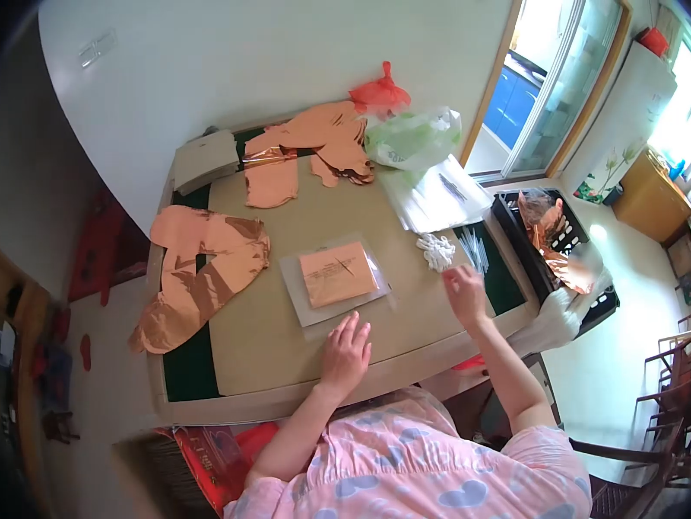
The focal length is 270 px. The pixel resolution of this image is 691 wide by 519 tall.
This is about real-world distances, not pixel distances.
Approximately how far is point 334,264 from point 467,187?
0.448 meters

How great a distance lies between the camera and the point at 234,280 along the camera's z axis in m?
0.532

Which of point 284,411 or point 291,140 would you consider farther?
point 291,140

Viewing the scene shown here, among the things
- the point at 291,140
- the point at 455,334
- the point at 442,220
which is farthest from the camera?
the point at 291,140

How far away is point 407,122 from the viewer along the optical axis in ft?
2.095

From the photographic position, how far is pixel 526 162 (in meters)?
1.796

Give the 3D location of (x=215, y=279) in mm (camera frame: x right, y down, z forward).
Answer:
(-286, 44, 532)

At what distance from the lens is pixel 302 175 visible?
0.701 metres

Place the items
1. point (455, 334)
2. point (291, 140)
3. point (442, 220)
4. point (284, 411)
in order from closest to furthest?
1. point (284, 411)
2. point (455, 334)
3. point (442, 220)
4. point (291, 140)

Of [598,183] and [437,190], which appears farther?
[598,183]

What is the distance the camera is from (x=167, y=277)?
0.538 m

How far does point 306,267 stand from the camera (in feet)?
1.815

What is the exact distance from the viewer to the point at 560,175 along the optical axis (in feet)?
6.280

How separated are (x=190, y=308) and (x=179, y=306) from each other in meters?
0.033

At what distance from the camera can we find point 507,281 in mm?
549

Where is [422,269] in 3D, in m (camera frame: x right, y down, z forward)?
(0.165, 0.023, 0.552)

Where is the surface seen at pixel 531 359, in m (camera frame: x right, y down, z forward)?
(0.686, 0.376, 0.756)

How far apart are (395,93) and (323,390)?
3.273 feet

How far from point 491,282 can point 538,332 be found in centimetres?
19.6

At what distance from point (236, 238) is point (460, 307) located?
498 mm

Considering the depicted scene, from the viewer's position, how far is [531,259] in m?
0.546

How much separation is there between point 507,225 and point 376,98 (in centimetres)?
67.1
